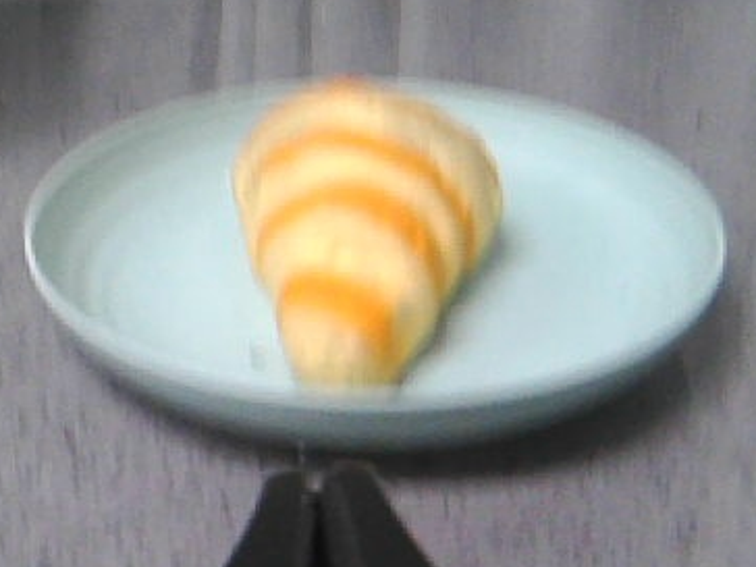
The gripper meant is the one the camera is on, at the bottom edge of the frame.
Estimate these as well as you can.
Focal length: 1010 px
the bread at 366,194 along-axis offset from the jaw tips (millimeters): 170
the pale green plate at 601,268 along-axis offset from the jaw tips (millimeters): 197
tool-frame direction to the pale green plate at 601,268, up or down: down
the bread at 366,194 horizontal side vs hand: right
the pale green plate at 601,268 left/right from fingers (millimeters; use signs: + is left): -88
